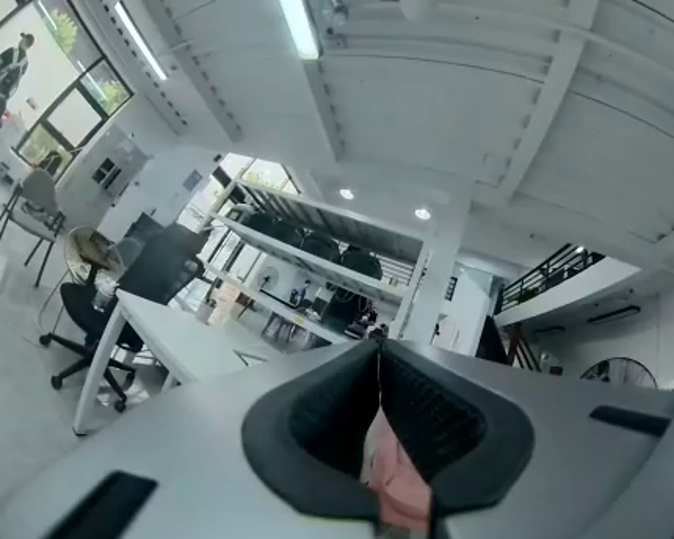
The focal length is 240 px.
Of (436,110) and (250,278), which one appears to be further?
(250,278)

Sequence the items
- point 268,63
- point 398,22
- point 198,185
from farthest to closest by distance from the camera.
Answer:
point 198,185 → point 268,63 → point 398,22

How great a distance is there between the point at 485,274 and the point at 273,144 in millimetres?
8898

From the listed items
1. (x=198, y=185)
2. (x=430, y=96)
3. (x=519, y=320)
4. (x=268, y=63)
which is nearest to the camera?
(x=430, y=96)

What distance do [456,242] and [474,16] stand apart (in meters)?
1.834

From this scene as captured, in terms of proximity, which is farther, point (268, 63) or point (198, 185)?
point (198, 185)

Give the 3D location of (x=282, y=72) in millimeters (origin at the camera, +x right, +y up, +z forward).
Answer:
(-674, 2063, 2032)

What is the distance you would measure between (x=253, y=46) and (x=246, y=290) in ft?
8.107

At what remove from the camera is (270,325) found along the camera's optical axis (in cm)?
505.7

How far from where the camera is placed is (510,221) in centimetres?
204.2

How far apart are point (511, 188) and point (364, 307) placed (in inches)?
73.65

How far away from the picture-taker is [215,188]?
20.654 feet

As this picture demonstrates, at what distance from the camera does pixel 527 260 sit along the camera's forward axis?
6755 millimetres

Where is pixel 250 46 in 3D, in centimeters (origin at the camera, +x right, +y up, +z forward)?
(-105.4, 229.3, 183.4)

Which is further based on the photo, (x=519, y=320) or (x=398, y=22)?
(x=519, y=320)

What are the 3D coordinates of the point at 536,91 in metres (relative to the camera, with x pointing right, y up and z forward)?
(1.418, 1.248, 1.024)

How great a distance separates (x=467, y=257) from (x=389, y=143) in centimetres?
755.9

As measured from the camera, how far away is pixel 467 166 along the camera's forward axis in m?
2.065

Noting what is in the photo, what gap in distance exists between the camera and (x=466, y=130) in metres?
1.697

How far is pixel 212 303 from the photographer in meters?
1.358

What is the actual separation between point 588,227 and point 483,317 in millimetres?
2203

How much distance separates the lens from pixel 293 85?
2.140 metres

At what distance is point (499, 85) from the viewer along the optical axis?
3.808 feet
